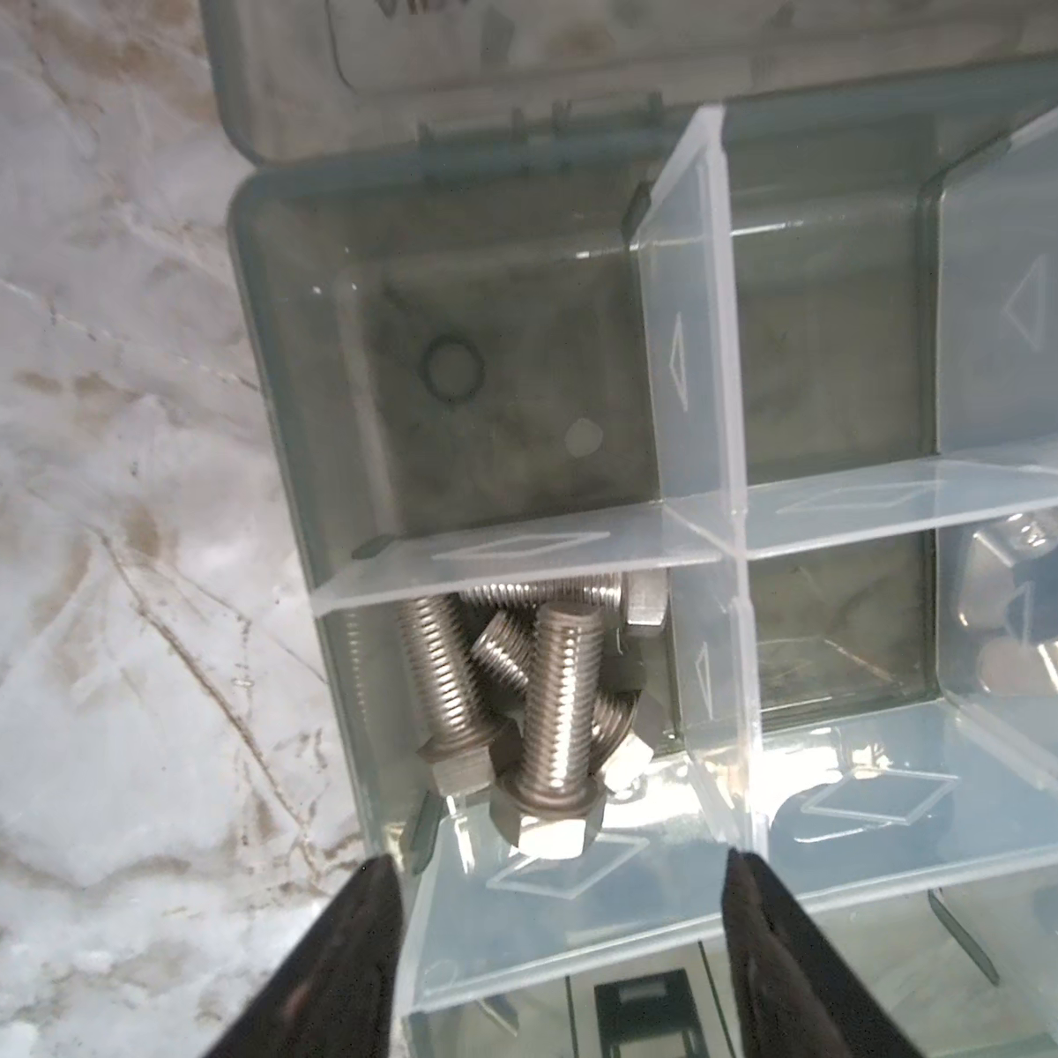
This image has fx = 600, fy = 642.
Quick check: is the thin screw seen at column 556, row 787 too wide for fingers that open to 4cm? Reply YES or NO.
NO
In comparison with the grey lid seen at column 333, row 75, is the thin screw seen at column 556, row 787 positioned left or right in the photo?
right
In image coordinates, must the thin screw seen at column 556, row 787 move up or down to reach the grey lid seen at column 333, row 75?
up
